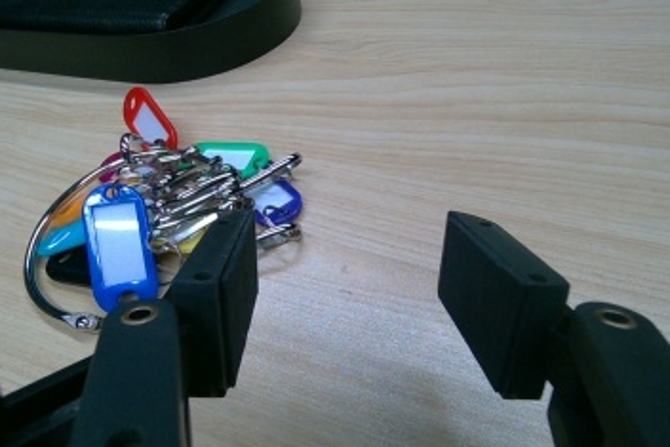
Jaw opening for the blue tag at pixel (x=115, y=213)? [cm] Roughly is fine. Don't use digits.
Two centimetres

